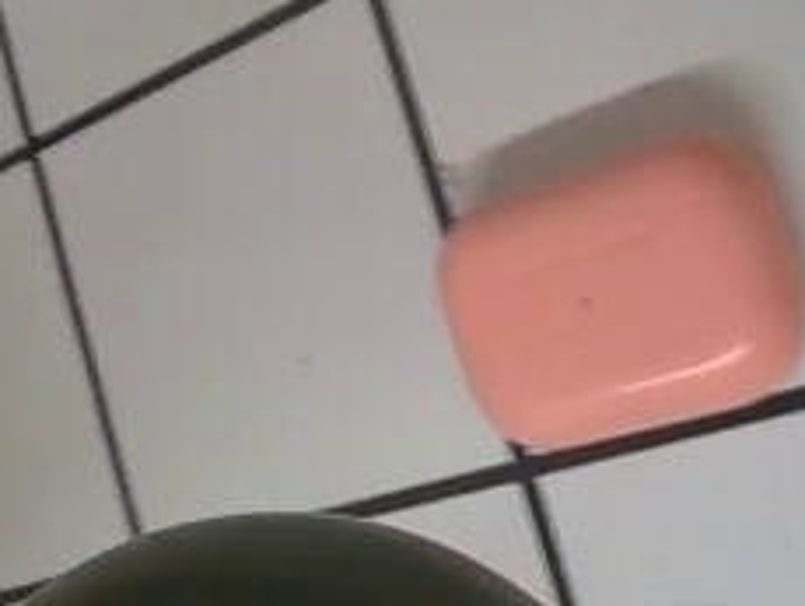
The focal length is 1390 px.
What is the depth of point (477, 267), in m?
0.238
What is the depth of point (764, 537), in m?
0.230
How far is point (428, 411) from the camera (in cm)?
26.8
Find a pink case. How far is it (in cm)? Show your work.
Position in the image: (621, 299)
Edges: (460, 355), (792, 244)
Span in the image = sqrt((792 - 460)**2 + (355 - 244)**2) = 350 px
Real span ~ 5.8 cm
Depth = focal length * real span / span in the image = 1390 * 5.8 / 350 = 23.0 cm
